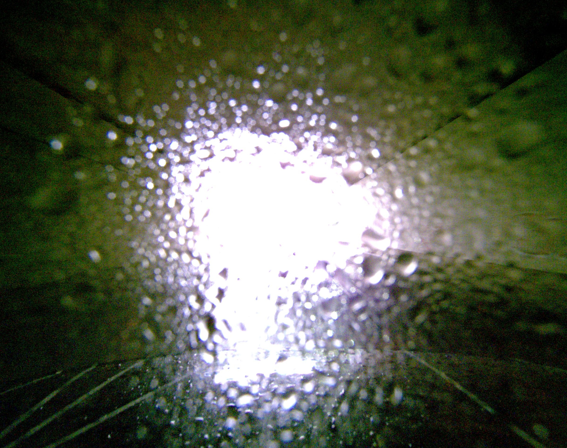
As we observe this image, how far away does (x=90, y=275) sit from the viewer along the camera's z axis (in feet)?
24.9

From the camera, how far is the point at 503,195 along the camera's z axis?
7751 mm

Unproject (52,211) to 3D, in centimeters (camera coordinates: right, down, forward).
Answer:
(-645, -34, 644)

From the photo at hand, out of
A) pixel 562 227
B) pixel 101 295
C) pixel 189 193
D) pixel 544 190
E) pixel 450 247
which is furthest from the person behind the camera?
pixel 189 193

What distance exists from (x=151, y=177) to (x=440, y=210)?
46.3 ft

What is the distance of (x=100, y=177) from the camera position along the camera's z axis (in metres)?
8.20

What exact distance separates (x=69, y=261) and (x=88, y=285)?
1.10 metres

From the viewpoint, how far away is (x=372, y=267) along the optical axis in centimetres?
962

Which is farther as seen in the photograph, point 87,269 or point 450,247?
point 450,247

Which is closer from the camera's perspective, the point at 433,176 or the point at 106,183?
the point at 106,183

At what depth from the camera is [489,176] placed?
27.3 feet

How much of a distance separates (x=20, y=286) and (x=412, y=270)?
11858mm

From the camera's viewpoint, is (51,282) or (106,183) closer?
(51,282)

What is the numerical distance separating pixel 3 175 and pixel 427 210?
50.9ft

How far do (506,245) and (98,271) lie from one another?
551 inches

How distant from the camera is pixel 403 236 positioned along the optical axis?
47.3 feet

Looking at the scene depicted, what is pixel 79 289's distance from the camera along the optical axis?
620 centimetres

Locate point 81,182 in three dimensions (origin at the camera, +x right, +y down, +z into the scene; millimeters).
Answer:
(-6448, -1318, 7413)

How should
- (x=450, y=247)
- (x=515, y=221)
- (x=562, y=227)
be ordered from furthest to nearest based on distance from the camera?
(x=450, y=247)
(x=515, y=221)
(x=562, y=227)

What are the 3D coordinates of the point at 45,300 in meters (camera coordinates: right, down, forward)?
(-5.44, 1.77, 5.21)

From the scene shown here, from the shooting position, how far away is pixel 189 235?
15.3 meters

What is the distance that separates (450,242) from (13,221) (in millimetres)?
14891

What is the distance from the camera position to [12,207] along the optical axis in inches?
218
